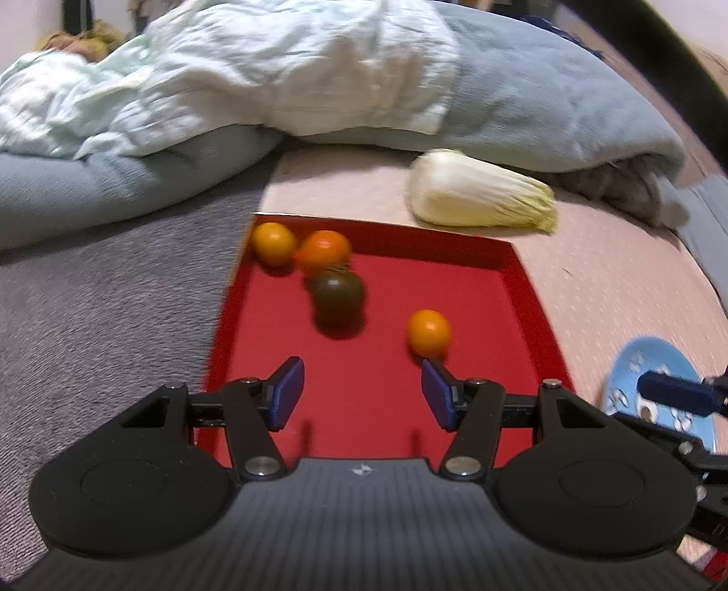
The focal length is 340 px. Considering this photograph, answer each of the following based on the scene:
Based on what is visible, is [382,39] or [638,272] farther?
[638,272]

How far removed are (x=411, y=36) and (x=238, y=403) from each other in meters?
0.417

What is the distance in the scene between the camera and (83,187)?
245 millimetres

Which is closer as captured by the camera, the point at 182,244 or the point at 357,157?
the point at 182,244

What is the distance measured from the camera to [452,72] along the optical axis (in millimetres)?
347

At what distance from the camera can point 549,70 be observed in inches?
15.40

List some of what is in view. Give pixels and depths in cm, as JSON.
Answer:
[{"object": "red tray", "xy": [478, 363], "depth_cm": 24.5}, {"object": "deeper orange fruit", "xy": [324, 249], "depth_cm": 24.9}, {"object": "bed", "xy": [614, 282], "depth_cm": 34.5}, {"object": "yellow-orange fruit", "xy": [274, 242], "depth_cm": 26.1}, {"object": "dark green fruit", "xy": [339, 293], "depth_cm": 22.7}]

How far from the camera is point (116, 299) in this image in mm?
231

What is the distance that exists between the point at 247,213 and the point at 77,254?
0.637 ft

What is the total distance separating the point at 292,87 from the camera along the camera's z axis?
0.982 ft

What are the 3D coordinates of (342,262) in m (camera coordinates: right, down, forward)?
(-0.015, -0.018, 0.253)

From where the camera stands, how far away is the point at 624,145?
15.38 inches

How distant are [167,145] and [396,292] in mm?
256

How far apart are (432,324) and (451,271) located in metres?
0.095

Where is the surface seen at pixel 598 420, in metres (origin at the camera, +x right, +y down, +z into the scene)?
(0.061, 0.035, 0.067)

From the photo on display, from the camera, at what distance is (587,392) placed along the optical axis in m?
0.236

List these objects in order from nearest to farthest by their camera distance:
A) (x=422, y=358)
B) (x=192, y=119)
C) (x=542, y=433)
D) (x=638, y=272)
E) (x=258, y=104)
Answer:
1. (x=542, y=433)
2. (x=422, y=358)
3. (x=192, y=119)
4. (x=258, y=104)
5. (x=638, y=272)

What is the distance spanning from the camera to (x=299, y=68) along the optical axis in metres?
0.286
